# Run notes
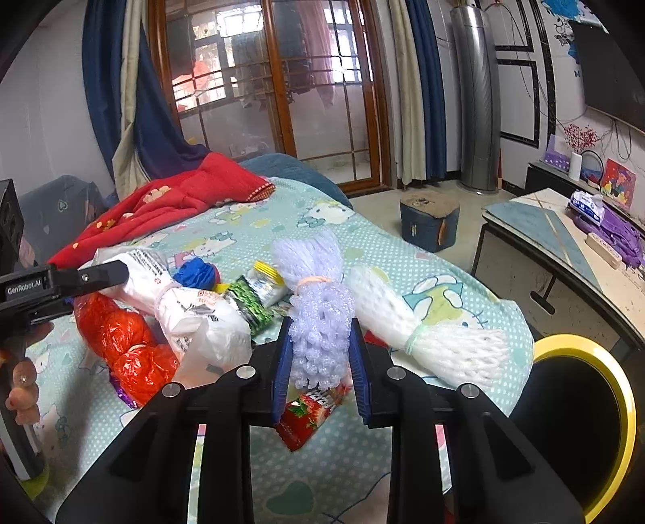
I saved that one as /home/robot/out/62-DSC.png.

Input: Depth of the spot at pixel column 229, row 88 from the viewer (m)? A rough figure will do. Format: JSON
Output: {"result_m": 1.34}
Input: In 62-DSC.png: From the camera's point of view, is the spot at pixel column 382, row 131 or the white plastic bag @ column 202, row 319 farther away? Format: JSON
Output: {"result": "spot at pixel column 382, row 131"}
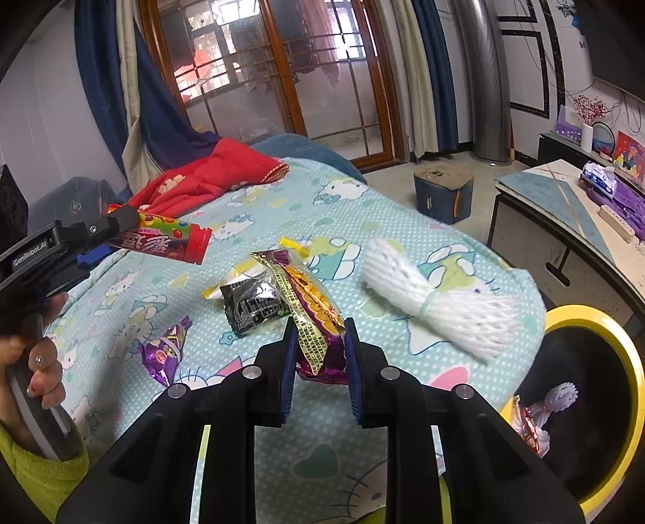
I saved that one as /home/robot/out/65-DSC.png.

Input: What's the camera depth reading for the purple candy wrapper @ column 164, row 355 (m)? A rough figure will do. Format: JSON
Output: {"result_m": 0.19}
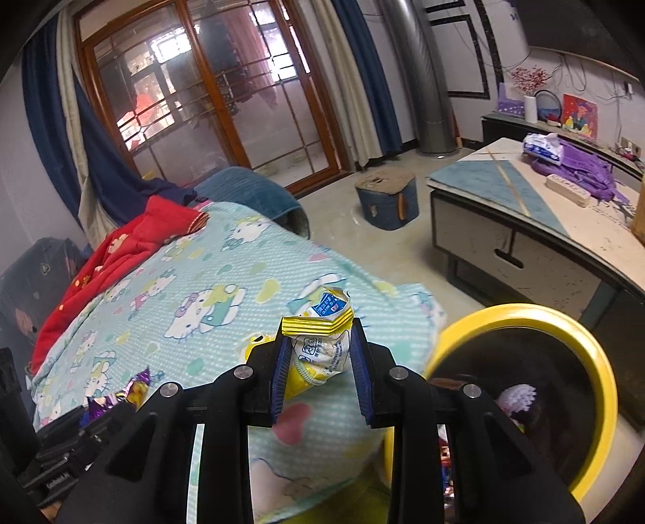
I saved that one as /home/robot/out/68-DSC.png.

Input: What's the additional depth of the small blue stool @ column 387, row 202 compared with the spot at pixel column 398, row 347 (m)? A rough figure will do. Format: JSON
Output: {"result_m": 0.97}
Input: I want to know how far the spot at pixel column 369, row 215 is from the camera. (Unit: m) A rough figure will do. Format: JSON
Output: {"result_m": 1.31}
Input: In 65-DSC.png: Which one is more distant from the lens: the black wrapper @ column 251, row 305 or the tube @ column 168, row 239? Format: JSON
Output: {"result": "black wrapper"}
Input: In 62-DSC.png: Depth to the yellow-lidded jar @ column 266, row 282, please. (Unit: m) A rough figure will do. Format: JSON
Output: {"result_m": 0.22}
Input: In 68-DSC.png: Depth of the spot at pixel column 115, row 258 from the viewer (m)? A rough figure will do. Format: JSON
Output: {"result_m": 0.49}
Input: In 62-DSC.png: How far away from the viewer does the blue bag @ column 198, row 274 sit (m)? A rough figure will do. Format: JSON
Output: {"result_m": 0.21}
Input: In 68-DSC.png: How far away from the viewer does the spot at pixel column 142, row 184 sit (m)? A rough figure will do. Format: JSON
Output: {"result_m": 1.22}
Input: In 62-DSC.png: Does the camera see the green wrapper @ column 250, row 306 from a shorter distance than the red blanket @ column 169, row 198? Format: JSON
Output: {"result": true}
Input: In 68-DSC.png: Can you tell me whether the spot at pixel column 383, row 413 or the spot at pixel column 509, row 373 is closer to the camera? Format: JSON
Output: {"result": "spot at pixel column 383, row 413"}
